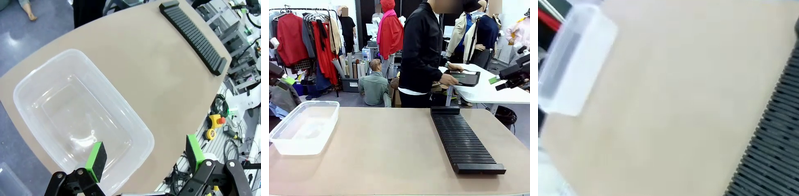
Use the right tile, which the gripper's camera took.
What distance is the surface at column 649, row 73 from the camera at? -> Somewhere near 72.1 centimetres.
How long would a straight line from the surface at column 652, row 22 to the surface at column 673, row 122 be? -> It's about 31.4 centimetres.
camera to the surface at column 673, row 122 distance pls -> 61.0 centimetres or so.
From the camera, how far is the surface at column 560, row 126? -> I'd say 94.4 centimetres.
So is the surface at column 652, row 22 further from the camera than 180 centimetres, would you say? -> no
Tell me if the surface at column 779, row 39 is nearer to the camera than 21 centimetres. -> no
